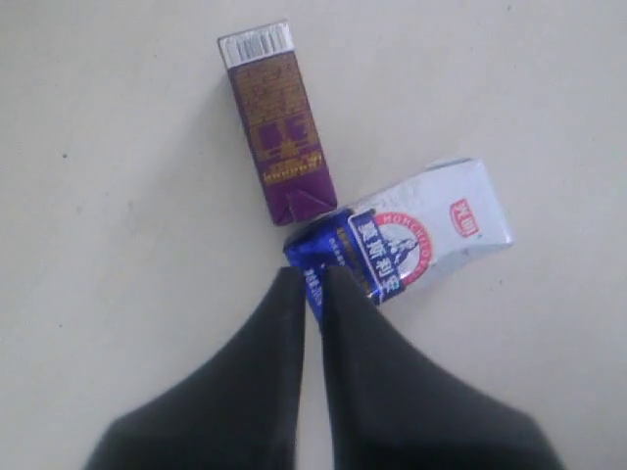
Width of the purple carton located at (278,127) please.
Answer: 30 millimeters.
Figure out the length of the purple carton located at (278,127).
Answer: 86 millimeters.
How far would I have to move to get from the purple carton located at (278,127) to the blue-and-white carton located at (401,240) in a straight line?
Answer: 75 millimeters.
